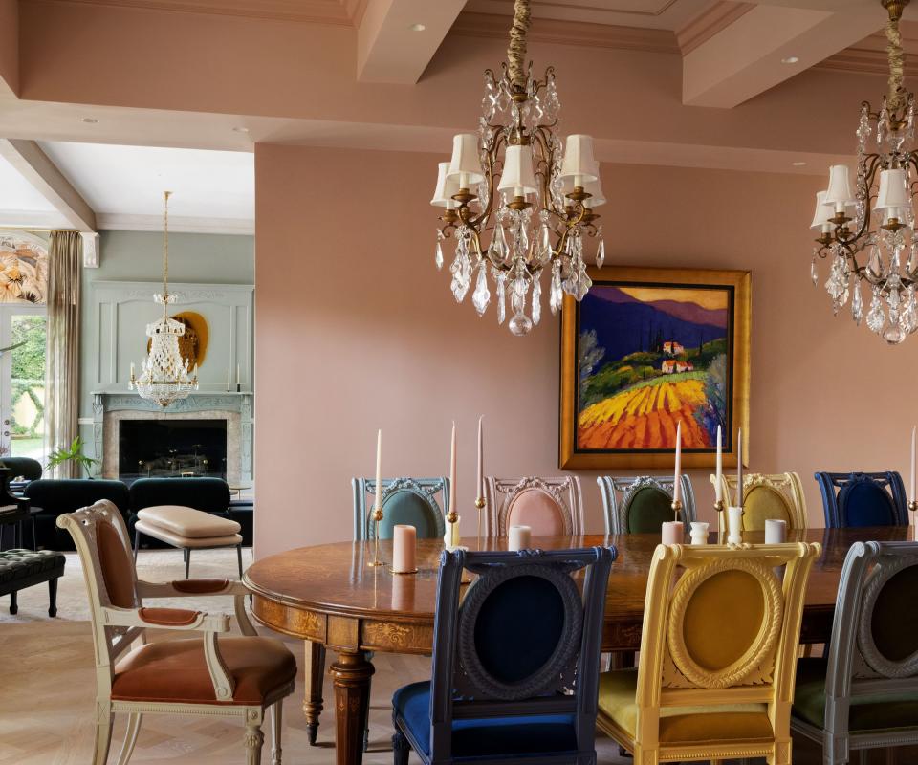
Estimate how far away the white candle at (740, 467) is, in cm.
300.3
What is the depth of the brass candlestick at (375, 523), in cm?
331.6
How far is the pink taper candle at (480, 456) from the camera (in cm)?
320.1
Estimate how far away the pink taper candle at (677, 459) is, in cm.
334.8
